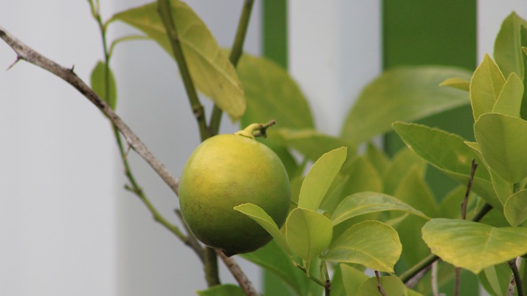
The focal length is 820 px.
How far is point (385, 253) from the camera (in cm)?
41.8
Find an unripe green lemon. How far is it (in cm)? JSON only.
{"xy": [230, 188], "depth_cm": 43.6}
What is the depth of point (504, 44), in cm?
50.8
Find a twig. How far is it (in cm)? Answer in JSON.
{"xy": [434, 257], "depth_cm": 49.5}
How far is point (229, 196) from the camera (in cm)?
43.6
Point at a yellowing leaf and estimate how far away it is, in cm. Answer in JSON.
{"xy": [369, 206], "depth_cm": 45.6}
